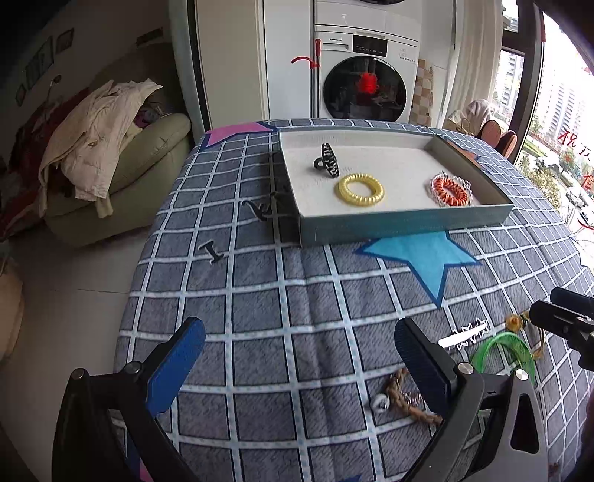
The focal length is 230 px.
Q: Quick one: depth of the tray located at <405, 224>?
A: 193mm
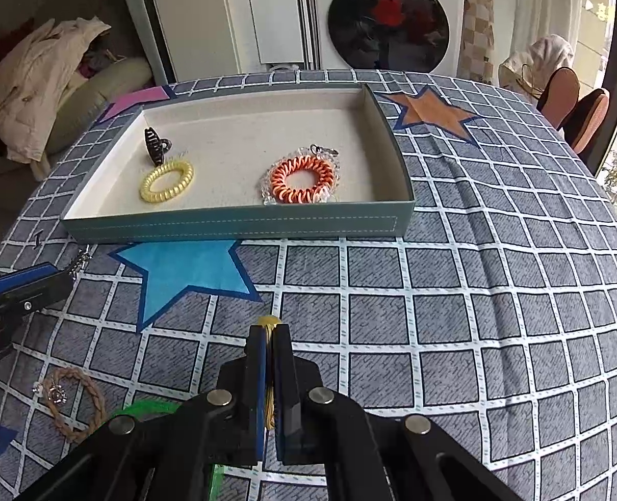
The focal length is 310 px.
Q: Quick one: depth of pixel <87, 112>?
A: 726mm
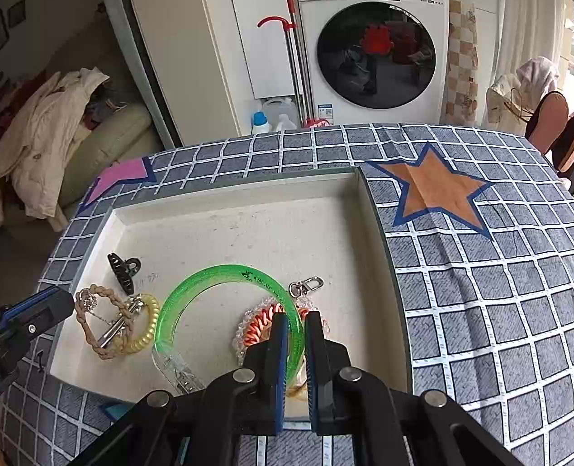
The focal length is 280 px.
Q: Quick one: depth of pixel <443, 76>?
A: 928mm
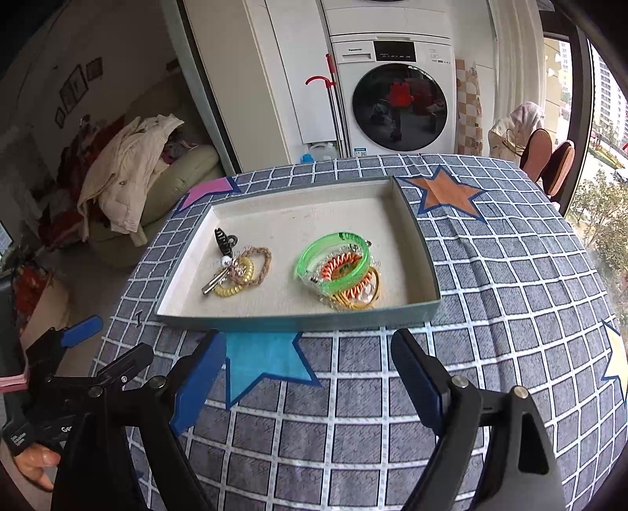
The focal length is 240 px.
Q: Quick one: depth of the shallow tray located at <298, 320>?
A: 200mm
